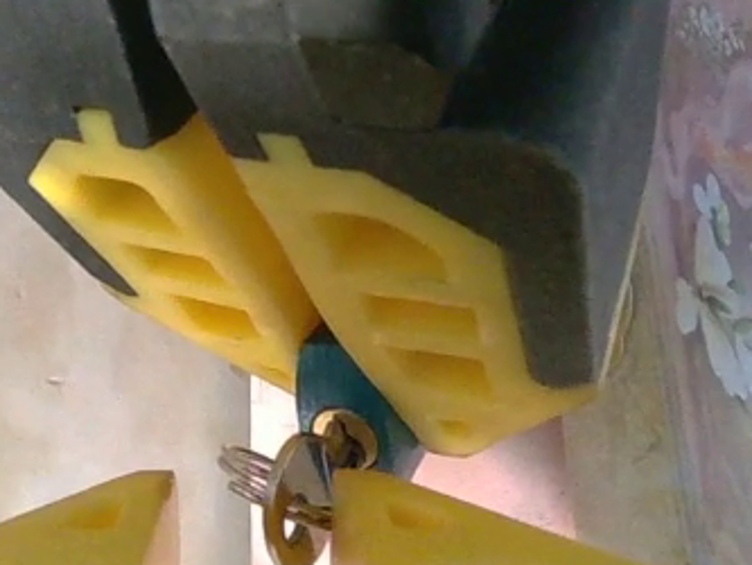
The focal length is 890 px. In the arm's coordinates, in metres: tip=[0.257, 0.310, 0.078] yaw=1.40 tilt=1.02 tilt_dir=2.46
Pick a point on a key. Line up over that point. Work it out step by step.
Key: at (296, 500)
Spot straight below the gripper: (257, 514)
Offset right in the picture ~ 0.003 m
Offset up in the picture ~ 0.001 m
Picture right, in the arm's axes = (cos(yaw), sin(yaw)) = (cos(1.40), sin(1.40)) = (0.170, 0.985)
Picture up, in the arm's axes = (-sin(yaw), cos(yaw)) = (-0.985, 0.170)
Move = offset right * picture right + offset up * picture up = 0.003 * (0.170, 0.985) + 0.001 * (-0.985, 0.170) = (0.000, 0.003) m
New position = tip + move = (0.257, 0.310) + (0.000, 0.003) = (0.257, 0.313) m
Distance to move = sqrt(0.000**2 + 0.003**2) = 0.003 m
Lined up before the move (within 0.02 m)? 0.003 < 0.02, so yes
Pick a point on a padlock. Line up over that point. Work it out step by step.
Padlock: at (333, 419)
Spot straight below the gripper: (257, 514)
Offset right in the picture ~ 0.006 m
Offset up in the picture ~ 0.009 m
Picture right, in the arm's axes = (cos(yaw), sin(yaw)) = (cos(1.40), sin(1.40)) = (0.170, 0.985)
Picture up, in the arm's axes = (-sin(yaw), cos(yaw)) = (-0.985, 0.170)
Move = offset right * picture right + offset up * picture up = 0.006 * (0.170, 0.985) + 0.009 * (-0.985, 0.170) = (-0.008, 0.007) m
New position = tip + move = (0.257, 0.310) + (-0.008, 0.007) = (0.249, 0.317) m
Distance to move = sqrt((-0.008)**2 + 0.007**2) = 0.011 m
Lined up before the move (within 0.02 m)? 0.011 < 0.02, so yes
